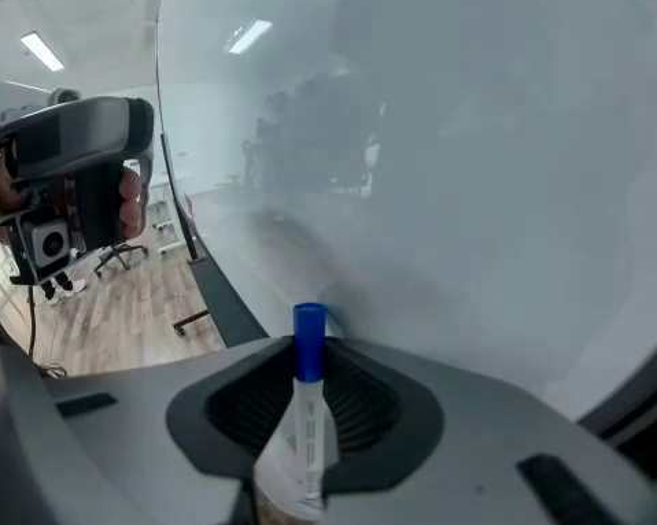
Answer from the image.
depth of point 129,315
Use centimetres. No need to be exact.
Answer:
about 130 cm
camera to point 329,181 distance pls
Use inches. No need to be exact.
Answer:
about 3 in
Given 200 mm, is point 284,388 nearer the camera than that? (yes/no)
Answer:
yes
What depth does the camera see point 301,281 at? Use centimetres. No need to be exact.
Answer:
about 14 cm
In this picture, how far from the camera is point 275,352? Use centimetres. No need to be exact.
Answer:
about 9 cm
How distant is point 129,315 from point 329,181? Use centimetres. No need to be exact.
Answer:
about 213 cm
